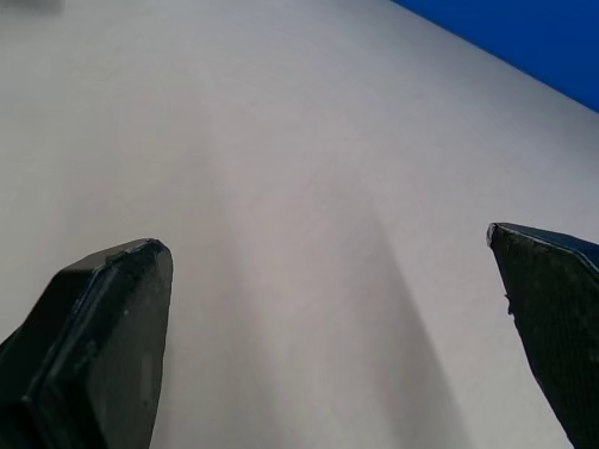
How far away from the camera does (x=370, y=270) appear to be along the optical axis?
14.5 cm

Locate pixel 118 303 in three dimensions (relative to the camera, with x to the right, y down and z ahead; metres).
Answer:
(-0.027, 0.012, 0.069)

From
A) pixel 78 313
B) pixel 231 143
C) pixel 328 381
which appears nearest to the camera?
pixel 78 313

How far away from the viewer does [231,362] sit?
0.395ft

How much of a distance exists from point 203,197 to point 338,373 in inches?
2.76

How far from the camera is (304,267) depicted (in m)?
0.14

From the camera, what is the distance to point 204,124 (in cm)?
17.2

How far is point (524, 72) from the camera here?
23.7 cm

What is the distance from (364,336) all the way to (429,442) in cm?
3.1

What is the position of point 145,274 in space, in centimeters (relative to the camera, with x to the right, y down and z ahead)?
(-2.7, 0.9, 8.1)

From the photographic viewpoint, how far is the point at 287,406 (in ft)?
0.38

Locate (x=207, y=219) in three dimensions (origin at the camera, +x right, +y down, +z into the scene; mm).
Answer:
(-29, -1, 147)

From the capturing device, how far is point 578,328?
0.07 m

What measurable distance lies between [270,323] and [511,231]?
0.222 ft

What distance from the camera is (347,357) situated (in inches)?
4.99

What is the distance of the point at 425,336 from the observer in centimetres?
13.3

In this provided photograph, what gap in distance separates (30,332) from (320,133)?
0.14 metres

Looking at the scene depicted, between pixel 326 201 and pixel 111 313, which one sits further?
pixel 326 201

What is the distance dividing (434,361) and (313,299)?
1.47 inches

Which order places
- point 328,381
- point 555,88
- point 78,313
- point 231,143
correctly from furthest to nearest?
1. point 555,88
2. point 231,143
3. point 328,381
4. point 78,313

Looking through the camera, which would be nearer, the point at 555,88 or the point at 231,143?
the point at 231,143

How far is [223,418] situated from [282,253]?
0.05 meters

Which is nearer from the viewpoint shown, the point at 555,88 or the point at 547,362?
the point at 547,362
